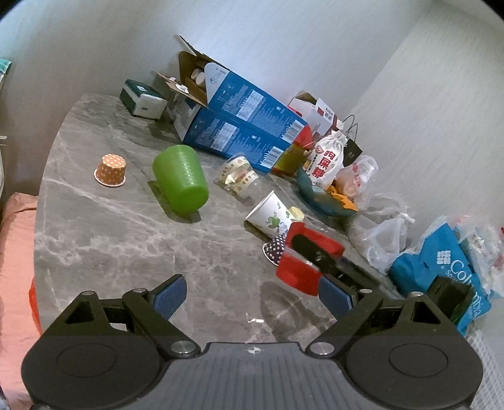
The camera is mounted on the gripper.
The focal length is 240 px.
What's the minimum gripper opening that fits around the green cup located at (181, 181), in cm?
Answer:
About 7cm
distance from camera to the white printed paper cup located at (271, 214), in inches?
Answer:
About 15in
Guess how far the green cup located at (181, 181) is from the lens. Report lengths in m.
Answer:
About 0.30m
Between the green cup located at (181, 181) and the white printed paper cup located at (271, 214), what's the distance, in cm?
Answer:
About 16cm
